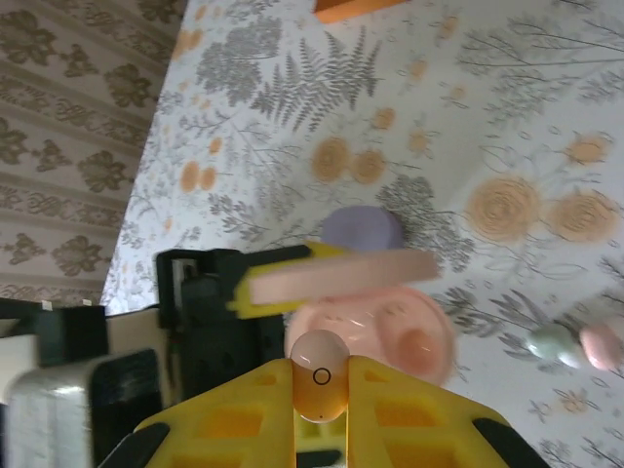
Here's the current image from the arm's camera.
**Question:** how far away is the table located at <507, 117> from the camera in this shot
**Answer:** 9.4in.

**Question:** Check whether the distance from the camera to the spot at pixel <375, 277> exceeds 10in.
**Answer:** No.

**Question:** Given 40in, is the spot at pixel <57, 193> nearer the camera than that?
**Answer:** Yes.

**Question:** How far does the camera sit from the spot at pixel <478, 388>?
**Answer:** 8.9in.

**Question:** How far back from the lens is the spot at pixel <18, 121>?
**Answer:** 20.1in.

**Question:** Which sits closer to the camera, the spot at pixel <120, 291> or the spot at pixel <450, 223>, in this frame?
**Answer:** The spot at pixel <450, 223>.

